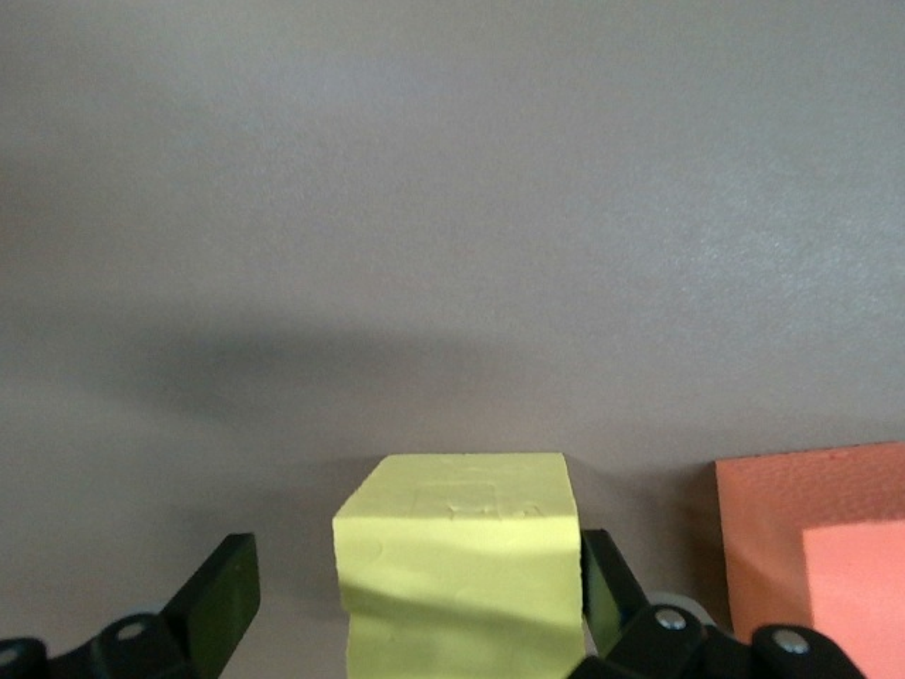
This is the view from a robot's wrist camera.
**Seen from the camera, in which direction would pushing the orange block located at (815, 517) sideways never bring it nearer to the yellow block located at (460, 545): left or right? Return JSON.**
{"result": "right"}

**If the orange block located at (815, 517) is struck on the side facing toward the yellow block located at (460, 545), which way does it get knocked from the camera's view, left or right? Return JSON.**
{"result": "right"}

